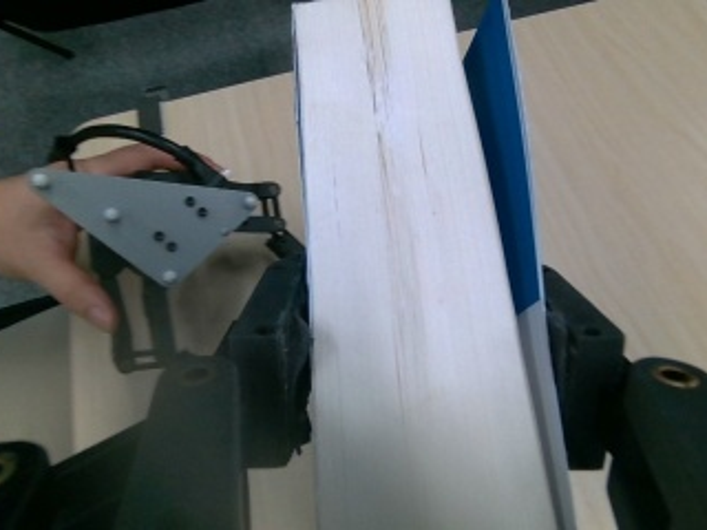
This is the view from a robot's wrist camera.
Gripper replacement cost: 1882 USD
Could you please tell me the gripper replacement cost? 1882 USD
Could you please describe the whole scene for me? A thick book is held between two dark gripper fingers above a pale wooden table, with the edges of its pages facing the camera. On the left, a hand holds a dark device with a grey plate attached to it. A dark grey carpet can be seen in the background.
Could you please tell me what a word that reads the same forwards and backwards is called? It is called a palindrome.
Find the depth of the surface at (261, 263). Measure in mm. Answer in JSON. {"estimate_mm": 351}
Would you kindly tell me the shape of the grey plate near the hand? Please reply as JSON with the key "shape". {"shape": "triangular"}
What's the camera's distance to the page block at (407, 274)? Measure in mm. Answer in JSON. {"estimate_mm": 84}
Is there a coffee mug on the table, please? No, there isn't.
